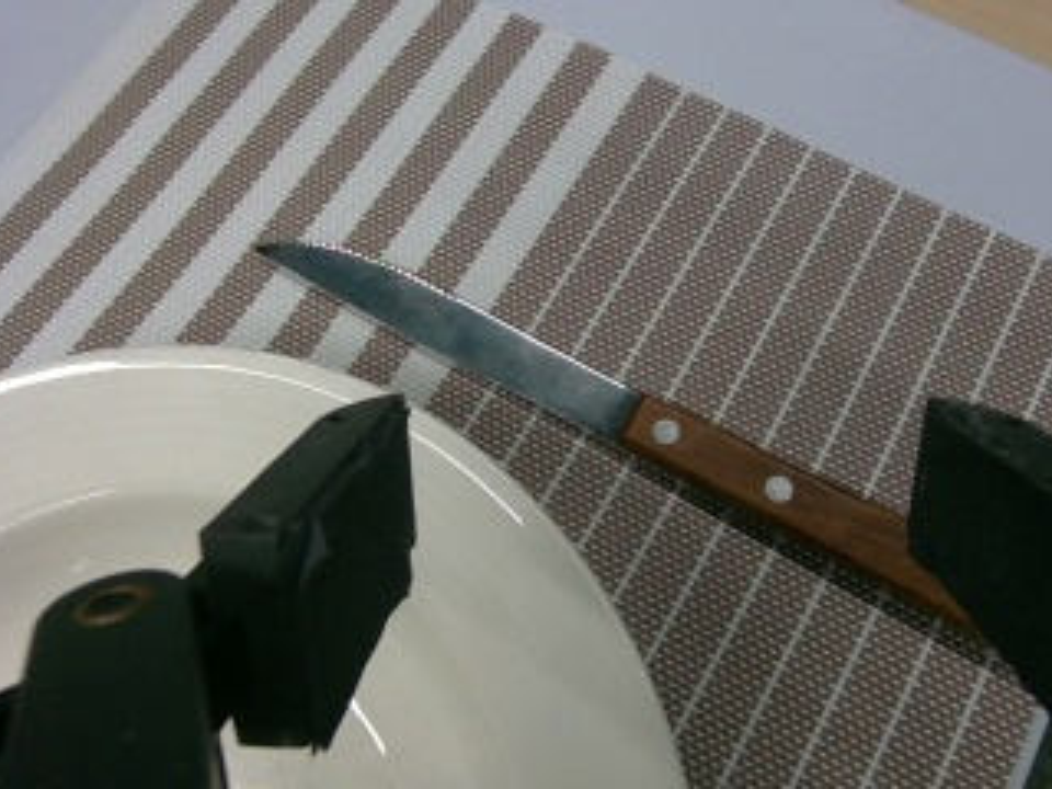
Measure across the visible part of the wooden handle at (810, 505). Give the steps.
Actual span ≈ 1.3 cm
Edges: (795, 535), (823, 483)
Apparent span = √((823 - 795)² + (535 - 483)²) = 59 px
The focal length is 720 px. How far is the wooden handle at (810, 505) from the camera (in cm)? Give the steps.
Depth = focal length · actual span / apparent span = 720 · 1.3 / 59 = 15.9 cm
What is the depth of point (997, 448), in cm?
7.7
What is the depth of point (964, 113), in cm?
19.3
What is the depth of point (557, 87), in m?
0.202
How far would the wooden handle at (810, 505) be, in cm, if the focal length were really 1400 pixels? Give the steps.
Depth = focal length · actual span / apparent span = 1400 · 1.3 / 59 = 30.8 cm
